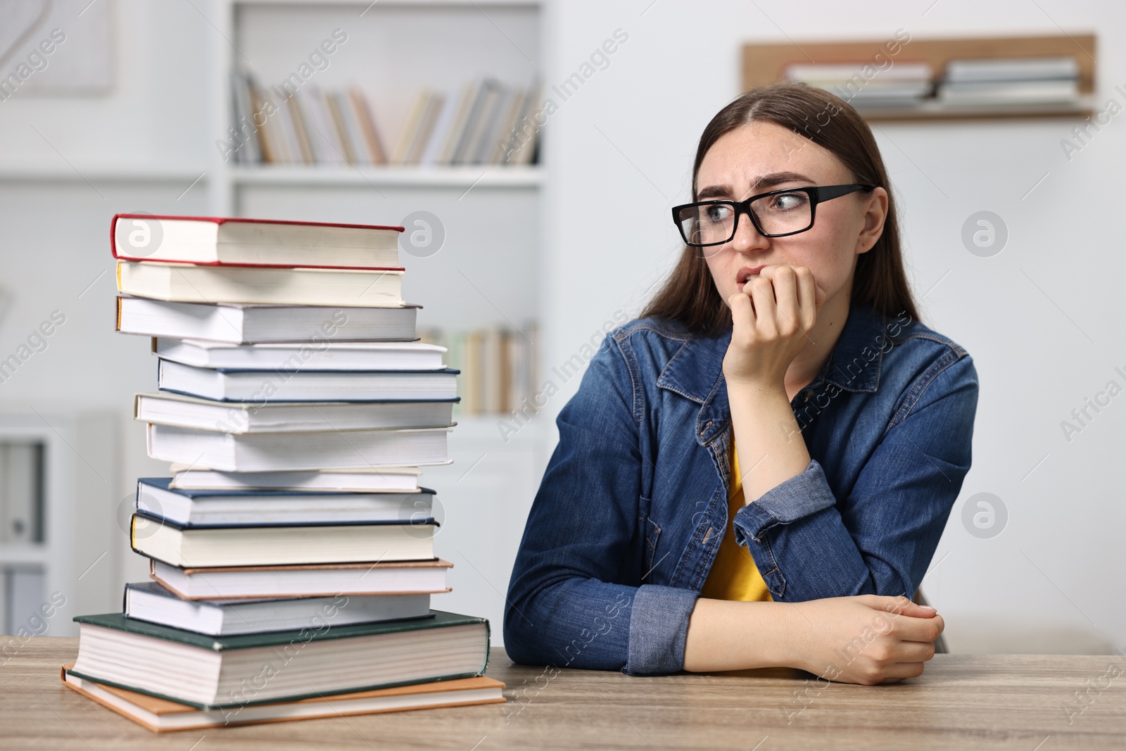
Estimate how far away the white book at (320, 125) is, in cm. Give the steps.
Opposite edges: (308, 87), (333, 164)
Physical size ~ 25.3 cm
Size in pixels = sqrt((333 - 308)**2 + (164 - 87)**2) = 81 px
Focal length ~ 1020 px
Distance = focal length * physical size / size in pixels = 1020 * 25.3 / 81 = 318.6 cm
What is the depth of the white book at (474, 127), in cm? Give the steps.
Opposite edges: (494, 79), (461, 164)
Physical size ~ 28.1 cm
Size in pixels = sqrt((494 - 461)**2 + (164 - 79)**2) = 91 px
Distance = focal length * physical size / size in pixels = 1020 * 28.1 / 91 = 315.0 cm
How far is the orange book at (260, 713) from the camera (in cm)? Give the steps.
Opposite edges: (64, 685), (504, 696)
Physical size ~ 36.1 cm
Size in pixels = sqrt((504 - 64)**2 + (696 - 685)**2) = 440 px
Distance = focal length * physical size / size in pixels = 1020 * 36.1 / 440 = 83.7 cm
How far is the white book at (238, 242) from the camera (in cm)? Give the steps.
Opposite edges: (110, 236), (397, 247)
Physical size ~ 24.2 cm
Size in pixels = sqrt((397 - 110)**2 + (247 - 236)**2) = 287 px
Distance = focal length * physical size / size in pixels = 1020 * 24.2 / 287 = 86.0 cm
